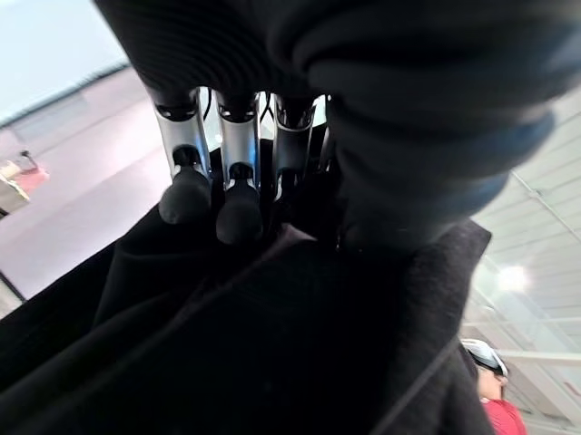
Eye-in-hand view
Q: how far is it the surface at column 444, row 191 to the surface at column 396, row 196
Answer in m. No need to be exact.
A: 0.01 m
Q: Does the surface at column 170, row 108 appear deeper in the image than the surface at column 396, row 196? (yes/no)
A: yes
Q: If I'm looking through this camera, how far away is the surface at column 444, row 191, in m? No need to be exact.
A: 0.07 m
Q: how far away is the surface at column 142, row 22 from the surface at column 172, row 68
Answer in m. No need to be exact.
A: 0.01 m
